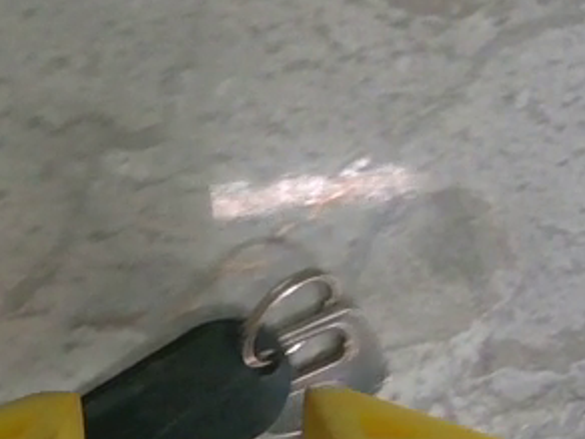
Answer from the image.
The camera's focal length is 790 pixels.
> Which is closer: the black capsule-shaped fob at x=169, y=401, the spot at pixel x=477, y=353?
The black capsule-shaped fob at x=169, y=401.
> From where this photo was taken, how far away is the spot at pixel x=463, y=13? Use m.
0.119 m.
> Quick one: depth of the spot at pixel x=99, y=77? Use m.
0.100 m.
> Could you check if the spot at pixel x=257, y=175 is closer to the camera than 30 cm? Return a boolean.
True
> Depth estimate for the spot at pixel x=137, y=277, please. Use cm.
11.3 cm.
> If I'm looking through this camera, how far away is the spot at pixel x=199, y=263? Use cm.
11.6 cm.
